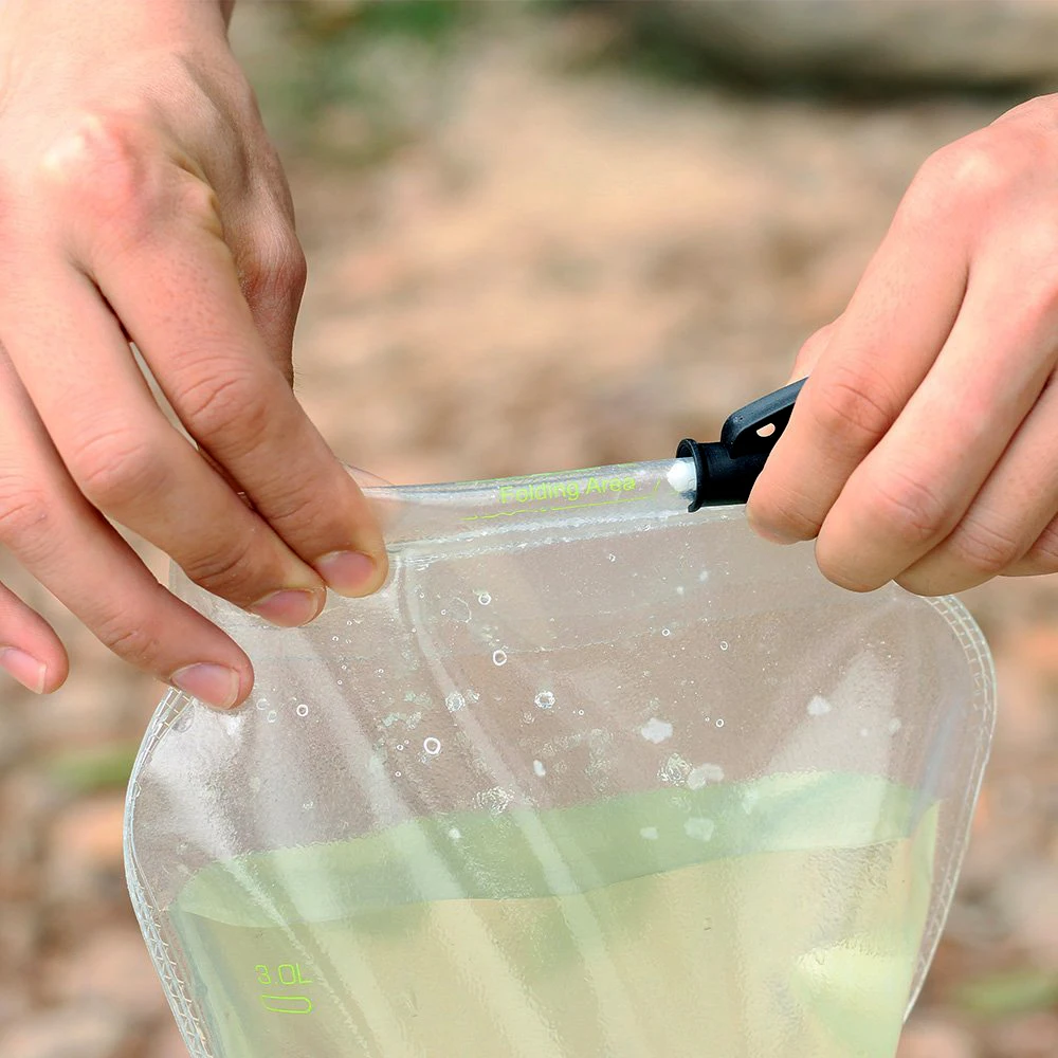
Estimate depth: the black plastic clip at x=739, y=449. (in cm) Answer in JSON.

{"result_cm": 41.0}

